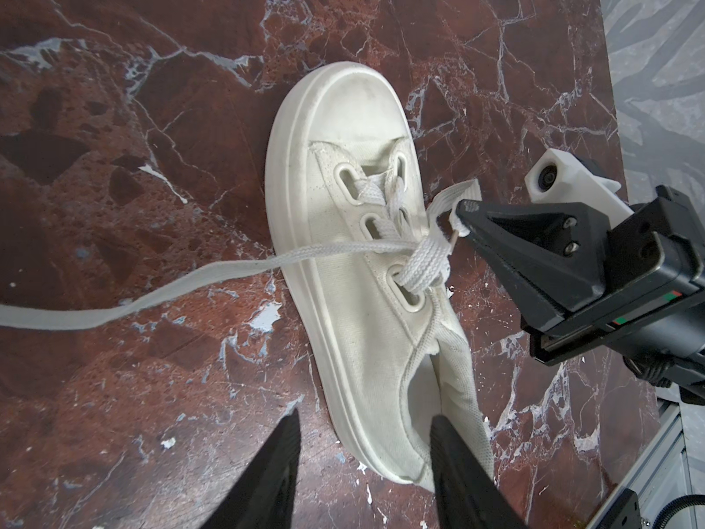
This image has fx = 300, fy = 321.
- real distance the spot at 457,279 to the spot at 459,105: 6.1 in
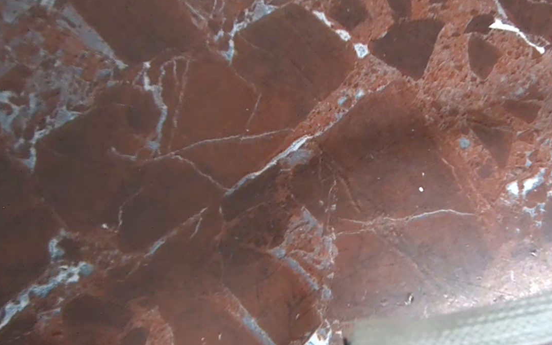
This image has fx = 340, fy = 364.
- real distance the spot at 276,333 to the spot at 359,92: 4.1 in
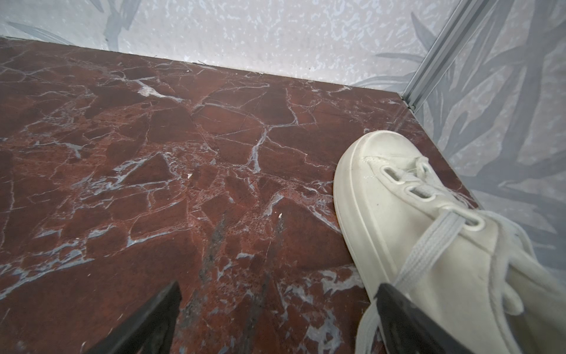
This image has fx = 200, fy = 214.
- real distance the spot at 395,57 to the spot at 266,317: 18.7 in
